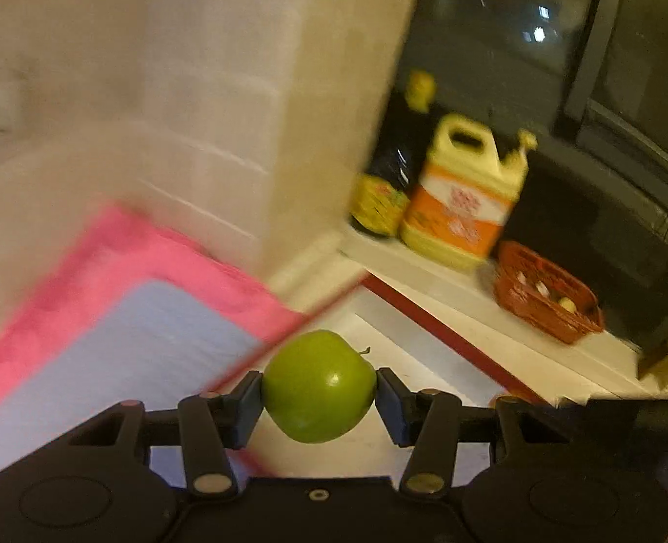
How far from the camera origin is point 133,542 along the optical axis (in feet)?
0.122

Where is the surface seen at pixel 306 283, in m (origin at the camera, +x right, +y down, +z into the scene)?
(-0.039, 0.017, 0.515)

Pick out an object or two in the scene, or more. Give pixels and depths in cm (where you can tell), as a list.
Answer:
- red basket (546, 293)
- green apple (319, 386): 12.6 cm
- red-rimmed white box (443, 334): 35.5 cm
- pink-bordered mat (131, 301): 36.4 cm
- yellow jug (468, 192): 49.9 cm
- dark bottle (394, 164): 52.7 cm

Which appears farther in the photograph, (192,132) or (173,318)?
(173,318)

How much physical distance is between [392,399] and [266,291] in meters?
0.294

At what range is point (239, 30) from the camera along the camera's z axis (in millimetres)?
255

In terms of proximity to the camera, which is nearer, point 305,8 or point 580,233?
point 305,8

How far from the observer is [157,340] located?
0.346 meters

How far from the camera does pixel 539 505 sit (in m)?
0.047

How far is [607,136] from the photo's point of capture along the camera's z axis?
0.400 m

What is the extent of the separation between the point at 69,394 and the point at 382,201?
0.487 metres

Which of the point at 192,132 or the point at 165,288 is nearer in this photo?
the point at 192,132

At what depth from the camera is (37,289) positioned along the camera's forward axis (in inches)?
12.16

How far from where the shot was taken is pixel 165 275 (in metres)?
0.376

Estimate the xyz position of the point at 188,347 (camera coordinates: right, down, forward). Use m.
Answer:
(-0.151, 0.078, 0.350)

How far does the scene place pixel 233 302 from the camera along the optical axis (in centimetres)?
37.2

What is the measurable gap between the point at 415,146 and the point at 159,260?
0.390 metres
